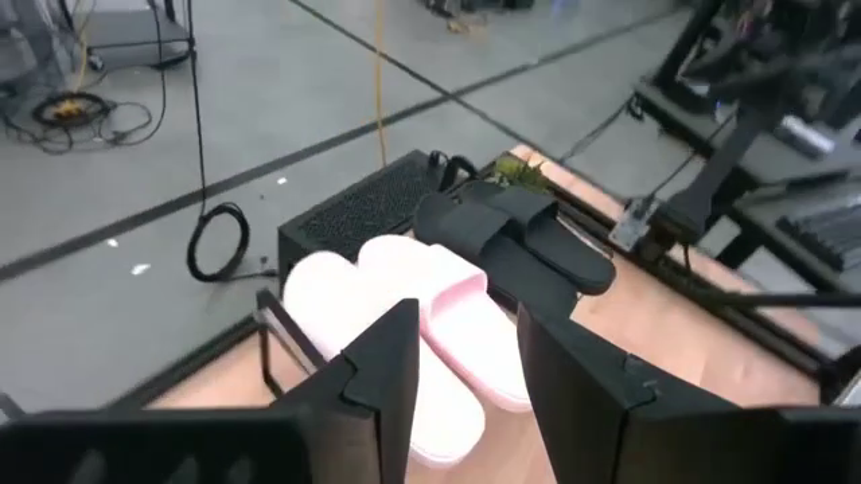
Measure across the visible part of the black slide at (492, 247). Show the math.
True span ≈ 24.1 cm
Edges: (421, 200), (575, 301)
Apparent span = √((575 − 421)² + (301 − 200)²) = 184 px
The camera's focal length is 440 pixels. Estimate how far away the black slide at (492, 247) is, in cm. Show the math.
Distance = focal length × true span / apparent span = 440 × 24.1 / 184 = 57.6 cm
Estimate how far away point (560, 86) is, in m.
3.313
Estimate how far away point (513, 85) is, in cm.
316.3
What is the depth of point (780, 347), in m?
0.777
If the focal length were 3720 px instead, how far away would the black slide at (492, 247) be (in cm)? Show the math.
Distance = focal length × true span / apparent span = 3720 × 24.1 / 184 = 487.2 cm
